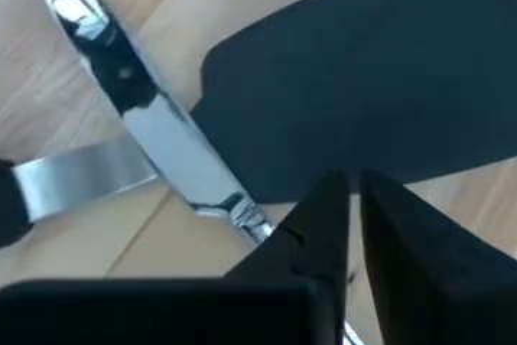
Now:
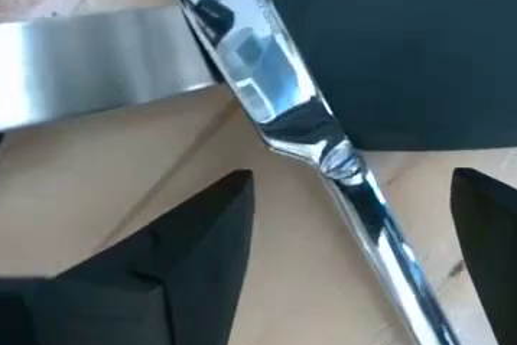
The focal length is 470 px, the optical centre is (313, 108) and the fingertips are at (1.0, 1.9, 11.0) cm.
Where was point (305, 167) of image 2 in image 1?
[220, 221]
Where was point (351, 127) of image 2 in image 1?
[255, 192]
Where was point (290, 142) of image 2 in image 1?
[210, 206]
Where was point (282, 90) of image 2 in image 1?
[203, 175]
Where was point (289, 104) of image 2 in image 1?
[209, 183]
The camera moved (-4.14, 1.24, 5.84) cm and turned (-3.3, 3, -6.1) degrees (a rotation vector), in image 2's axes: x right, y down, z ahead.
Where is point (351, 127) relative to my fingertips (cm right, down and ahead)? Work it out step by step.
In image 1: (255, 192)
Lens distortion: small
With the camera's turn undone = (255, 192) rotated by (3.3, -3, 6.1) degrees = (223, 157)
Shift in x = 223 − 351 = -128 px
Pixels from centre = 223 − 313 = -90 px
Depth = (focal length × move right − pixels from centre × move ahead) / shift = (470 × (-4.14) − (-90) × 5.84) / (-128) = (-1945.8 − (-525.6)) / (-128) = -1420.2 / (-128) = 11.1 cm
Right of the camera = (x − centre x) × depth / focal length = (351 − 313) × 11.1 / 470 = 0.9 cm
Down from the camera = (y − centre y) × depth / focal length = (127 − 108) × 11.1 / 470 = 0.4 cm
Offset = (right, down, depth) − fingertips = (0.9, 0.4, 11.1) − (1.0, 1.9, 11.0) = (-0.1, -1.5, 0.1) cm
Between the fingers? maybe
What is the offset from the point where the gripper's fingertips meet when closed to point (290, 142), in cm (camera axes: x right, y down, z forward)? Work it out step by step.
In image 1: (210, 206)
Lens distortion: small
With the camera's turn undone = (210, 206) rotated by (3.3, -3, 6.1) degrees = (177, 166)
Shift in x = 177 − 290 = -113 px
Pixels from centre = 177 − 313 = -136 px
Depth = (focal length × move right − pixels from centre × move ahead) / shift = (470 × (-4.14) − (-136) × 5.84) / (-113) = (-1945.8 − (-794.24)) / (-113) = -1151.56 / (-113) = 10.2 cm
Right of the camera = (x − centre x) × depth / focal length = (290 − 313) × 10.2 / 470 = -0.5 cm
Down from the camera = (y − centre y) × depth / focal length = (142 − 108) × 10.2 / 470 = 0.7 cm
Offset = (right, down, depth) − fingertips = (-0.5, 0.7, 10.2) − (1.0, 1.9, 11.0) = (-1.5, -1.2, -0.8) cm
Between the fingers? maybe
